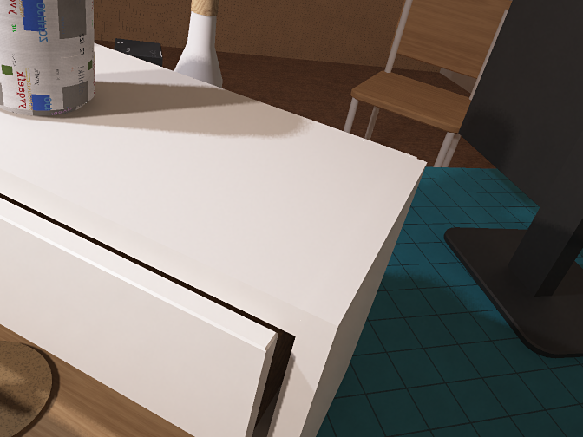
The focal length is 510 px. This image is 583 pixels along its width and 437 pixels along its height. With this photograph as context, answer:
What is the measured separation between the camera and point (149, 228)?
0.737 feet

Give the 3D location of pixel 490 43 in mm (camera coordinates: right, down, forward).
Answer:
(785, -690, 2023)

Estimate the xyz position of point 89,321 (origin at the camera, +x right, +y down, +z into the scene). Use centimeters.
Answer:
(-9.9, 5.0, 24.5)

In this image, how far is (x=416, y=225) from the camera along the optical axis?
0.70m

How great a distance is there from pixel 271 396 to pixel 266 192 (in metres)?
0.11

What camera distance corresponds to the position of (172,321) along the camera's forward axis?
0.22m

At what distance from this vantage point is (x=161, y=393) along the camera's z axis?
0.810 ft

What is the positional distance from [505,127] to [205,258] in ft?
1.94

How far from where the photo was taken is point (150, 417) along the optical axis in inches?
14.27

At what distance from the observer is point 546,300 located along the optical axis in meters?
0.59

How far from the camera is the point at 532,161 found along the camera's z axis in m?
0.64

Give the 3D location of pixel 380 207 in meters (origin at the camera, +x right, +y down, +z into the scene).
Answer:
(0.049, -0.006, 0.280)

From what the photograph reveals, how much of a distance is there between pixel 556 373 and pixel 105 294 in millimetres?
465

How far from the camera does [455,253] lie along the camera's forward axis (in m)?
0.65

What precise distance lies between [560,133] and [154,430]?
539 mm

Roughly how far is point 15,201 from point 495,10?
6.668ft

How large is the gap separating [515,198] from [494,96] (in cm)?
19.9

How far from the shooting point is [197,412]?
241mm
